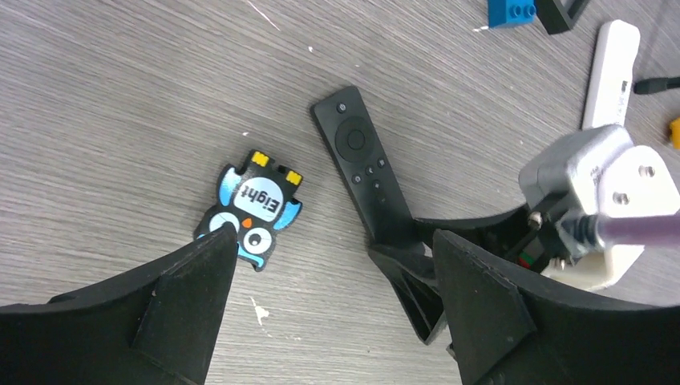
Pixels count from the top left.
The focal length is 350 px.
Comparing the surface at 297,121 and the surface at 443,20, the smaller distance from the camera belongs to the surface at 297,121.
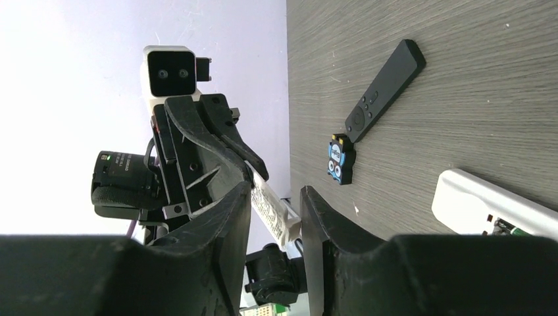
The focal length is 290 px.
Comparing the surface at 47,301 and the surface at 83,61, the smaller distance from the camera belongs to the surface at 47,301.
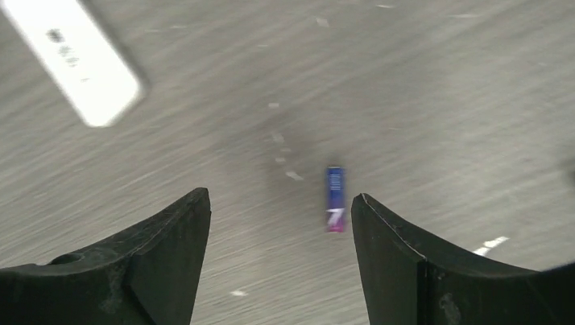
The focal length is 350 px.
Comparing the surface at 124,273 and the surface at 284,137, the smaller distance from the camera belongs to the surface at 124,273.
